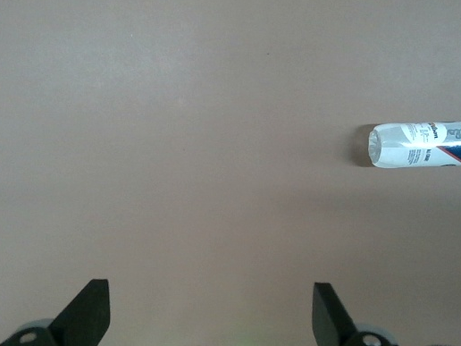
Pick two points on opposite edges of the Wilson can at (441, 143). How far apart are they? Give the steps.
Actual size ~ 6.9 cm
Endpoints: (441, 122), (442, 165)
Apparent size = sqrt((442 - 441)**2 + (165 - 122)**2) = 43 px
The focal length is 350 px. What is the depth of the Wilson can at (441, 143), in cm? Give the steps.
Distance = focal length * actual size / apparent size = 350 * 6.9 / 43 = 56.2 cm
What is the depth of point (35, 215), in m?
0.663
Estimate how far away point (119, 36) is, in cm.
59.1
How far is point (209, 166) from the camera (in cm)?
63.4
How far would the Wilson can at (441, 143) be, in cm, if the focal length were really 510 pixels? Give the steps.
Distance = focal length * actual size / apparent size = 510 * 6.9 / 43 = 81.8 cm
